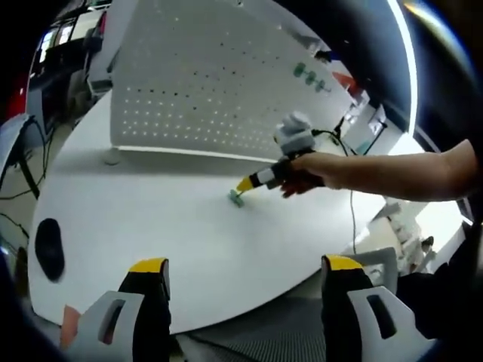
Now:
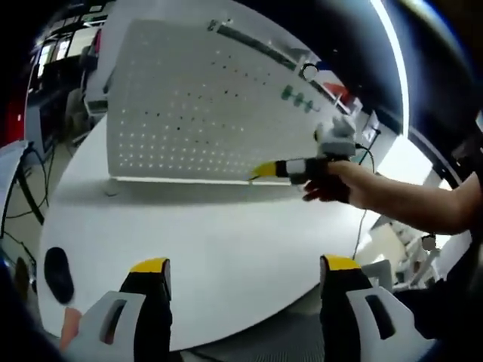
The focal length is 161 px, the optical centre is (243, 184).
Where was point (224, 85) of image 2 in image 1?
[237, 56]
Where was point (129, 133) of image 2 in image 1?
[135, 100]
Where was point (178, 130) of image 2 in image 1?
[186, 98]
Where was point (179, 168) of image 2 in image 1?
[184, 138]
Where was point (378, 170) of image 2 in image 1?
hidden
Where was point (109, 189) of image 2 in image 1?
[109, 158]
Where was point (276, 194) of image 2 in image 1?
hidden
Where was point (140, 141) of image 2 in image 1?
[146, 108]
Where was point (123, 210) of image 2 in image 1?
[123, 179]
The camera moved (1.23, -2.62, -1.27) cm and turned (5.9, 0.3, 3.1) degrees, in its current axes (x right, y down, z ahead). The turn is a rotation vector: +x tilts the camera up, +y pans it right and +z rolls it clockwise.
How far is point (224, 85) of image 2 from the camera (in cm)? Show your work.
Same point in image 1: (237, 56)
Lens distortion: too large to triangulate
Depth by eye ≈ 28.8 cm
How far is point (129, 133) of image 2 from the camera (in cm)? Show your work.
Same point in image 1: (135, 100)
Lens distortion: too large to triangulate
Depth by eye ≈ 26.4 cm
